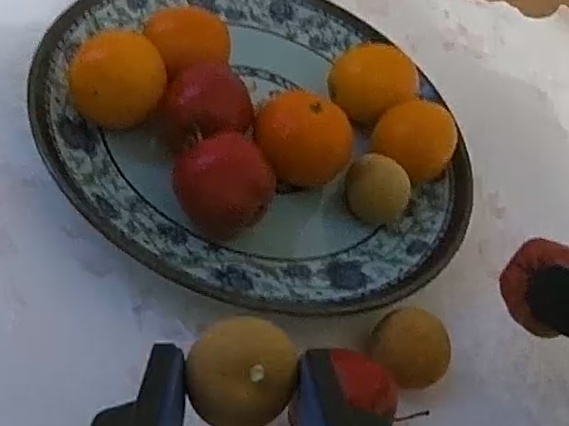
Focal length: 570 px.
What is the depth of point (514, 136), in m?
0.280
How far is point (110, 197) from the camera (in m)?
0.176
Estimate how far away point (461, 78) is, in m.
0.297
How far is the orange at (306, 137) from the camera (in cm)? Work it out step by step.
Actual span: about 3.5 cm
Edge pixels: (279, 93), (332, 178)
Span in the image = sqrt((332 - 279)^2 + (178 - 93)^2) = 100 px
Distance = focal length * actual span / span in the image = 570 * 3.5 / 100 = 19.9 cm
